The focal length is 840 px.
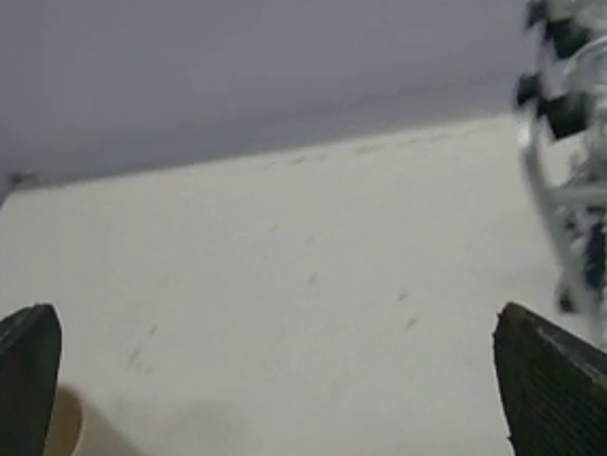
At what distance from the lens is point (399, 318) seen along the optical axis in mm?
667

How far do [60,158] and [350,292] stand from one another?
1.562 ft

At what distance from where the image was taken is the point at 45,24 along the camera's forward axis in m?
0.824

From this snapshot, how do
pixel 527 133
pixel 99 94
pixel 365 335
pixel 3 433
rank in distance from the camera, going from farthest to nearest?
pixel 99 94, pixel 365 335, pixel 527 133, pixel 3 433

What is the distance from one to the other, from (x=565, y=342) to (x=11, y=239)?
3.055 ft

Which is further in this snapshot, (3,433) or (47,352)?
(47,352)

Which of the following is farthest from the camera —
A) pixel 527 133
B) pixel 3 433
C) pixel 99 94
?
pixel 99 94

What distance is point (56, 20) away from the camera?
0.818 meters

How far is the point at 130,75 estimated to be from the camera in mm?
860

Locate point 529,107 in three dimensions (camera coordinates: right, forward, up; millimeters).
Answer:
(106, 397, 57)

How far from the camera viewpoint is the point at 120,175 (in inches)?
38.71

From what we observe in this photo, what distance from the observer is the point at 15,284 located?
3.021ft

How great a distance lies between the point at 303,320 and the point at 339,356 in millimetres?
54

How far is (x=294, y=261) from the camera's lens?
754 mm

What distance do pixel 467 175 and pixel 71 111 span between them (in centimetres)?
45.9

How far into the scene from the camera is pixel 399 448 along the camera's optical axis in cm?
60.1

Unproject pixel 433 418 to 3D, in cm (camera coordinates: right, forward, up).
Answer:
(9.2, 60.2, -13.5)

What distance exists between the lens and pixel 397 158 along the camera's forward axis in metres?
0.775

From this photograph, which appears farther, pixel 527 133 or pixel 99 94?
pixel 99 94

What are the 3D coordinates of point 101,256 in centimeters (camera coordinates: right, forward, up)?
(-21.5, 88.3, -3.0)

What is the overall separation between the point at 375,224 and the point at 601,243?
0.242m

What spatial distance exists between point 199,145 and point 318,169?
0.174m

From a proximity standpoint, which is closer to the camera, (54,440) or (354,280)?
(54,440)
